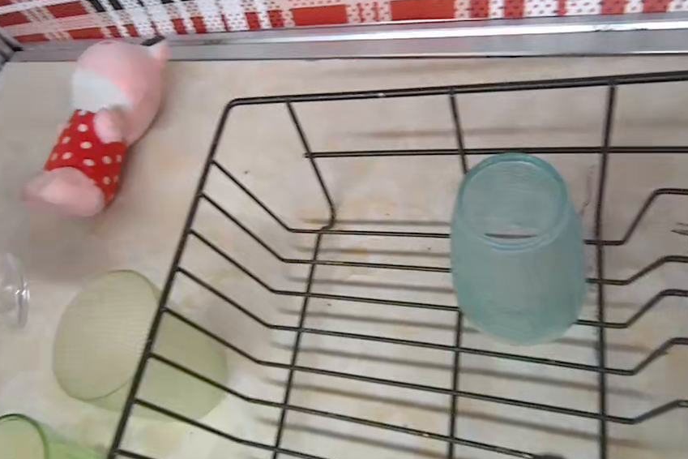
How far off is the pale teal frosted tumbler from whoever took this picture, in inches? No need to be exact. Estimated at 10 inches.
How long is it, the pale teal frosted tumbler, in inches? No need to be exact. Estimated 4 inches.
